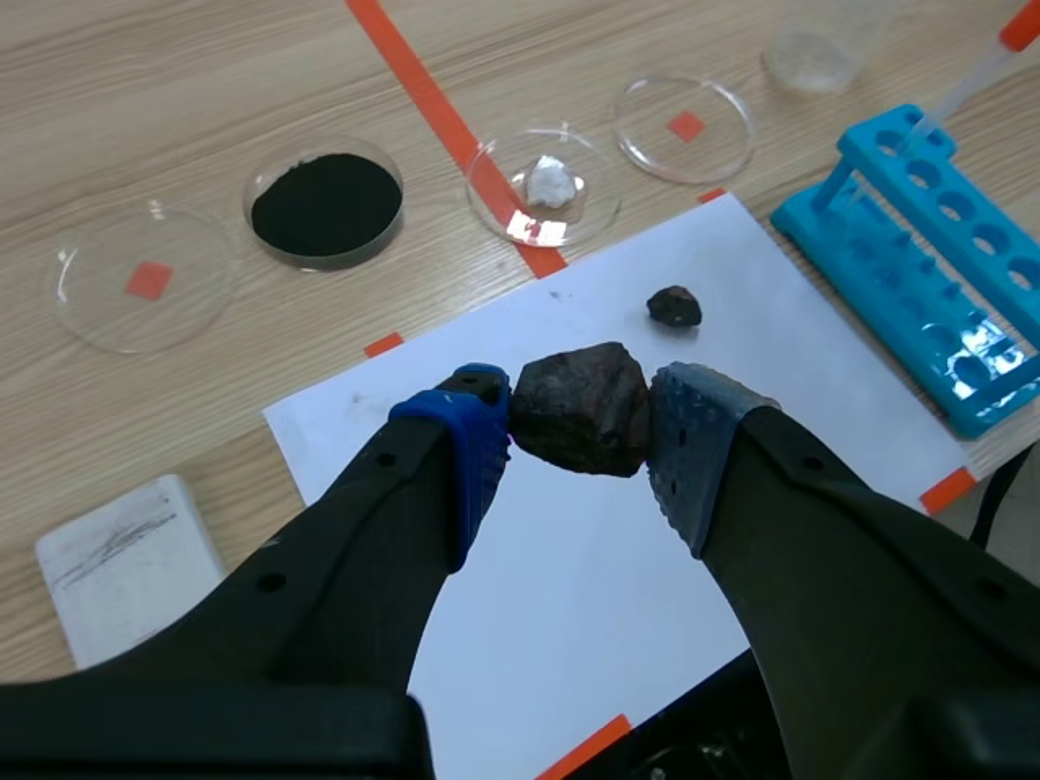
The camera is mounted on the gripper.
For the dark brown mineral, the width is 31 millimetres.
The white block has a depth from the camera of 264 millimetres.
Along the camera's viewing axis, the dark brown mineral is 133 millimetres out.
